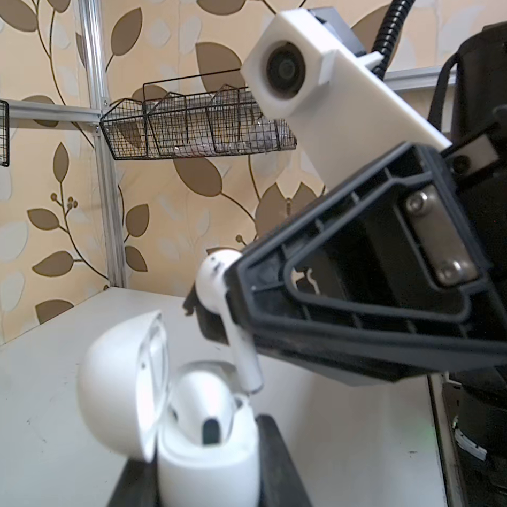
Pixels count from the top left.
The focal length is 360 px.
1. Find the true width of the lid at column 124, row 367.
around 2.0 cm
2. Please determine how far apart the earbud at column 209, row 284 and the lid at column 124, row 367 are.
around 2.7 cm
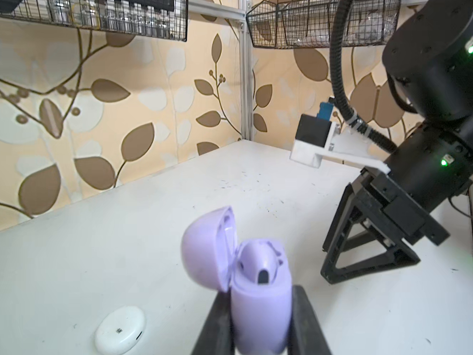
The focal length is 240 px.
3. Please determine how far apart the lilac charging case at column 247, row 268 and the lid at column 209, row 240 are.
around 1.6 cm
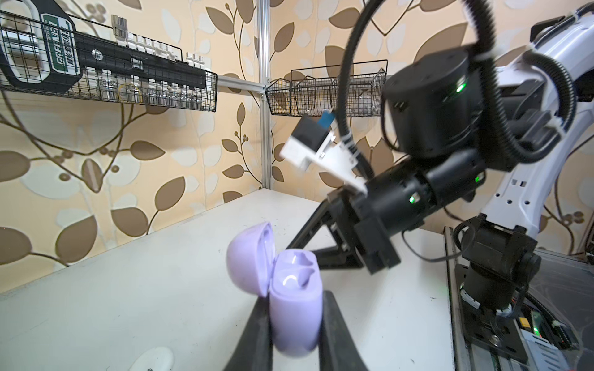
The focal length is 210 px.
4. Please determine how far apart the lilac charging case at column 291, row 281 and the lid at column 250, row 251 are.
around 1.9 cm
